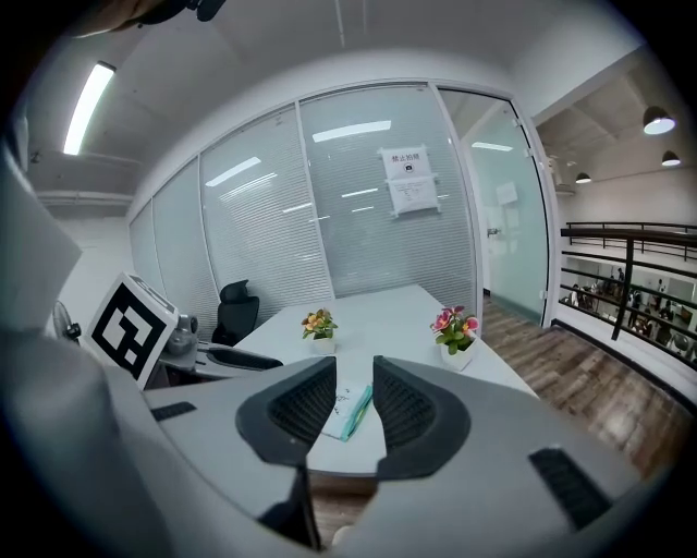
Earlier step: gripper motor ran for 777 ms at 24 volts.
Q: Tell me how far into the scene pixel (x=261, y=190) sits, measured from the camera. Tell me briefly.
A: It's about 108.4 cm away.
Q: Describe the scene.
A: A gripper with dark, textured fingers reaches toward a white table that holds two small potted flowers and a slim white and teal item. Behind the table are glass partition walls with a paper notice taped on them. To the right, a walkway with a wood-look floor runs beside a dark railing.
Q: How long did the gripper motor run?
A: The gripper motor ran for 777 ms.
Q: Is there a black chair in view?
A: Yes, there is a black chair near the glass partition.
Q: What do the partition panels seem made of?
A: Glass
